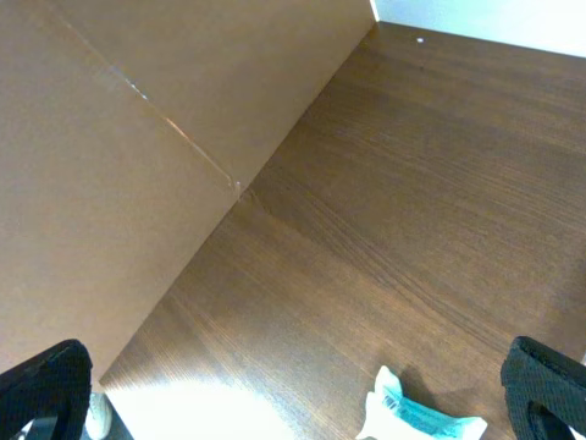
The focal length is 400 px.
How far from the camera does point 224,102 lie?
0.60 meters

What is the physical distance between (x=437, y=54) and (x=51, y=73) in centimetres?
55.5

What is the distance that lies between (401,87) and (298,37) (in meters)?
0.19

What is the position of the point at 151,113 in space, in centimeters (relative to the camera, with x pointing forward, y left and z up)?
(53.3, 18.6, 14.1)

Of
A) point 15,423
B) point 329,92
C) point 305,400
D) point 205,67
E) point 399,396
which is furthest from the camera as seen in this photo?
point 329,92

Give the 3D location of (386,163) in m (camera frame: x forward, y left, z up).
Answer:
(0.596, -0.142, 0.086)

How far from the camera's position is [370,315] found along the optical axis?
0.51 m

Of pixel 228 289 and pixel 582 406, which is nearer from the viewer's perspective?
pixel 582 406

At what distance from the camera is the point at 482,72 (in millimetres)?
592

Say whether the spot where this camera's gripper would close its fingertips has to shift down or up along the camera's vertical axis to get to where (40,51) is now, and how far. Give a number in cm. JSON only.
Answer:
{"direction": "up", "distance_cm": 21.0}

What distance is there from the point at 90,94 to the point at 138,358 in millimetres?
405

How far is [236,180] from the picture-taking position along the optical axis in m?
0.68

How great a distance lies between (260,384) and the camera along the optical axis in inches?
20.92

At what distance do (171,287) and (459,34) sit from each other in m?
0.64

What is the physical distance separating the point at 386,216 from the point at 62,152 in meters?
0.42

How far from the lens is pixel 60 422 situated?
3.26 inches

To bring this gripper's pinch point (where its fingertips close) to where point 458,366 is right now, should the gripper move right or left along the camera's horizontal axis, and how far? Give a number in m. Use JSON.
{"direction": "right", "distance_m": 0.183}

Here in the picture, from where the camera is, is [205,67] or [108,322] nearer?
[205,67]

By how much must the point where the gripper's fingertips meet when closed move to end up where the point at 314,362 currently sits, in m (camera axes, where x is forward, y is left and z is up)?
(0.417, -0.024, -0.150)

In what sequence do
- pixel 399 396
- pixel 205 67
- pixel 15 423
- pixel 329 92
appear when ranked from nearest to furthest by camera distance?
pixel 15 423 → pixel 399 396 → pixel 205 67 → pixel 329 92

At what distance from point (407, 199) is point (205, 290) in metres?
0.34

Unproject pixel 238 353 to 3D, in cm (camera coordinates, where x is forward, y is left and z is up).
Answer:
(56.6, 7.7, -19.0)

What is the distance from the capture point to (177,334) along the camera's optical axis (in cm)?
62.8

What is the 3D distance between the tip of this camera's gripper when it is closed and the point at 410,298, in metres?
0.43

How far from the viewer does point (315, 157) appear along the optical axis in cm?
66.4

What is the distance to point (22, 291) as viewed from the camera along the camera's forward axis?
0.52 metres

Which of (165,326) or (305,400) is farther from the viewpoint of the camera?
(165,326)
